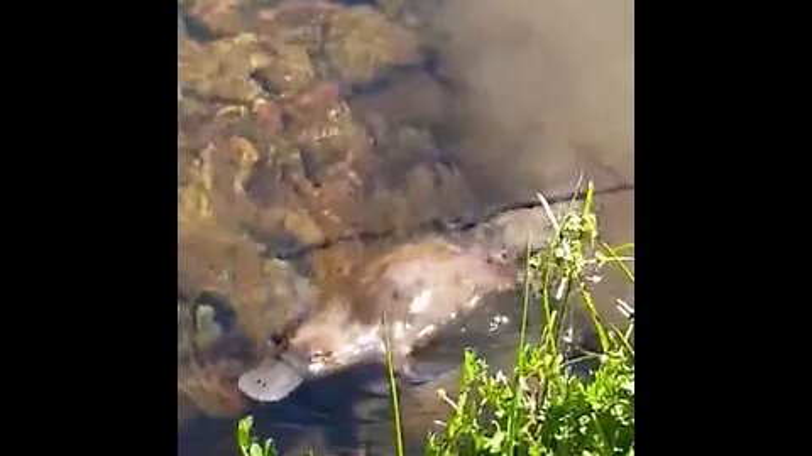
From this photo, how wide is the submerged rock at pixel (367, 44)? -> about 0.12 metres
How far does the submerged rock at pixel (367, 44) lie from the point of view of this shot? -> about 2.43 metres
